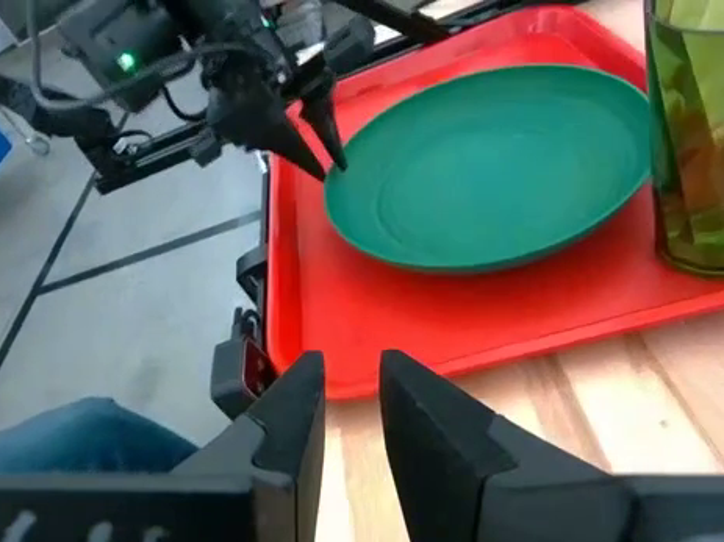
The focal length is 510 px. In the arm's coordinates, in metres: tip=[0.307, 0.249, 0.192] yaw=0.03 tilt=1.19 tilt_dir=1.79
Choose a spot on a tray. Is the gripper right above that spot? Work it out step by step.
Tray: at (355, 306)
Spot straight below the gripper: below the image
Error right in the image ≈ -0.057 m
Error up in the image ≈ 0.202 m
Image right, in the arm's axes = (cos(yaw), sin(yaw)) = (cos(0.03), sin(0.03)) = (1.000, 0.030)
Image up, in the arm's axes = (-sin(yaw), cos(yaw)) = (-0.030, 1.000)
Move = error right × image right + error up × image up = -0.057 × (1.000, 0.030) + 0.202 × (-0.030, 1.000) = (-0.063, 0.200) m
New position = tip + move = (0.307, 0.249) + (-0.063, 0.200) = (0.244, 0.449) m
Length of the move = √((-0.063)² + 0.200²) = 0.210 m
Lined up (within 0.02 m)? 0.210 ≥ 0.02, so no
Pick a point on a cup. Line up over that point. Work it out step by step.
Cup: at (721, 41)
Spot straight below the gripper: below the image
Error right in the image ≈ 0.149 m
Error up in the image ≈ 0.146 m
Image right, in the arm's axes = (cos(yaw), sin(yaw)) = (cos(0.03), sin(0.03)) = (1.000, 0.030)
Image up, in the arm's axes = (-sin(yaw), cos(yaw)) = (-0.030, 1.000)
Move = error right × image right + error up × image up = 0.149 × (1.000, 0.030) + 0.146 × (-0.030, 1.000) = (0.145, 0.150) m
New position = tip + move = (0.307, 0.249) + (0.145, 0.150) = (0.452, 0.399) m
Length of the move = √(0.145² + 0.150²) = 0.209 m
Already lined up (within 0.02 m)? 0.209 ≥ 0.02, so no
